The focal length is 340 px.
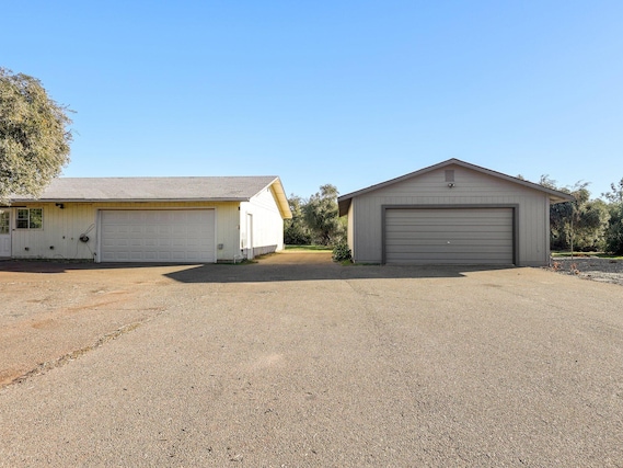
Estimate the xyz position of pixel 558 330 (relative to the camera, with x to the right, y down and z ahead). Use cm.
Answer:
(347, 135, 466)

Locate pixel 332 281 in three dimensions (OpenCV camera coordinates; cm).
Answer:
(59, 130, 945)

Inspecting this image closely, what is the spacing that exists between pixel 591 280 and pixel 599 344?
269 inches

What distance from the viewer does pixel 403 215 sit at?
13185 mm

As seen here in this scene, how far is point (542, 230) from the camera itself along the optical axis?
41.4 ft

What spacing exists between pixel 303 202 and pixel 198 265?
20.5 metres

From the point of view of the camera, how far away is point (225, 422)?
8.21ft

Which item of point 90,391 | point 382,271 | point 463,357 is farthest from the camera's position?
point 382,271

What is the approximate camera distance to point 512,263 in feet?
41.7

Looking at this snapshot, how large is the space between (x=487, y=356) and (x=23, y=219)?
1927 cm

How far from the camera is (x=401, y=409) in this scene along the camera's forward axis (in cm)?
264

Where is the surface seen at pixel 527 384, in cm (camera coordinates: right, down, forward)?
(196, 136, 303)

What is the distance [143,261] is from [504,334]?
1433 cm

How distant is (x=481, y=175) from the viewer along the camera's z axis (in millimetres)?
12848

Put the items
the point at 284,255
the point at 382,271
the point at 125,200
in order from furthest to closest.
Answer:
the point at 284,255 > the point at 125,200 > the point at 382,271

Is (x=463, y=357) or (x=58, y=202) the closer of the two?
(x=463, y=357)

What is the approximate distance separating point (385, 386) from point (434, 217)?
1101 cm

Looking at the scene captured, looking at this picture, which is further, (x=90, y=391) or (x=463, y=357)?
(x=463, y=357)

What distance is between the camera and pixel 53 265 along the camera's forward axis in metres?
13.7

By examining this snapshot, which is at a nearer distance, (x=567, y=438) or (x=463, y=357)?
(x=567, y=438)

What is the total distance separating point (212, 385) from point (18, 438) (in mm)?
1316

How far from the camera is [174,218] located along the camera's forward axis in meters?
15.0

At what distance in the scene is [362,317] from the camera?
18.2 ft
